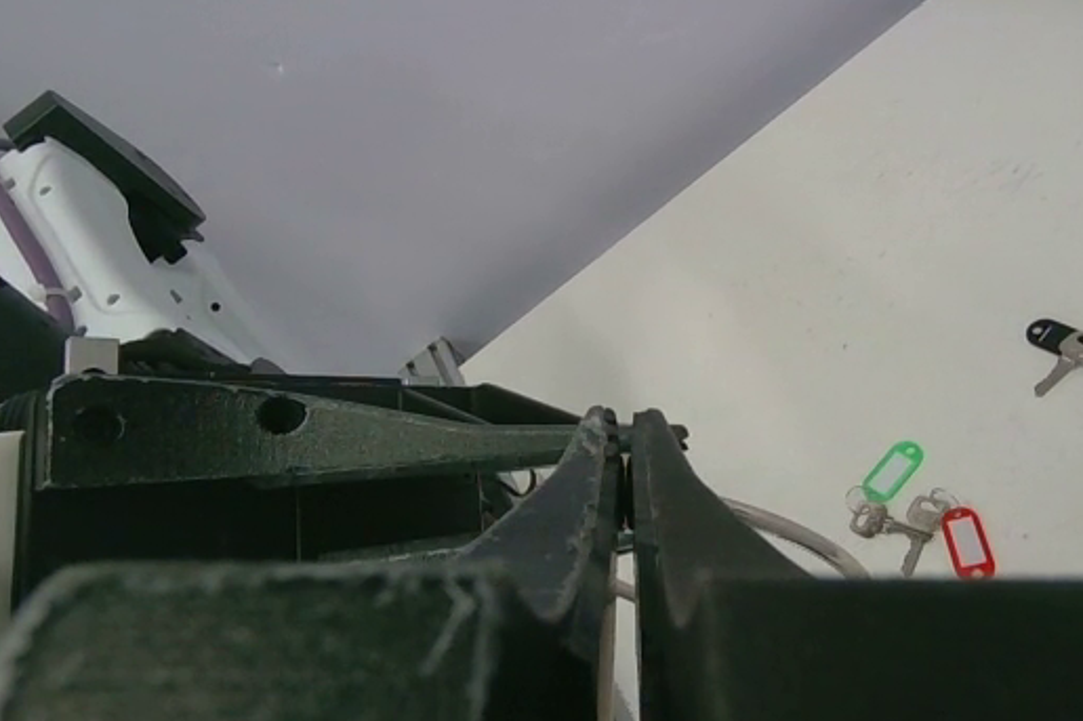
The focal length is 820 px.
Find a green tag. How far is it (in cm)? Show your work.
Pixel: (901, 459)
Opposite edges: (868, 500), (916, 444)
Apparent size = √((916 - 868)² + (500 - 444)²) = 74 px
Physical size ≈ 4.9 cm
Depth = focal length · physical size / apparent size = 820 · 4.9 / 74 = 54.3 cm
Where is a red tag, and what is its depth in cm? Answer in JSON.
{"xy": [972, 555], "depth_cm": 47.4}
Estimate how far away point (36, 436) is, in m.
0.148
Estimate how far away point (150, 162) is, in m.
0.490
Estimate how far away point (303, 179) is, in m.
0.734
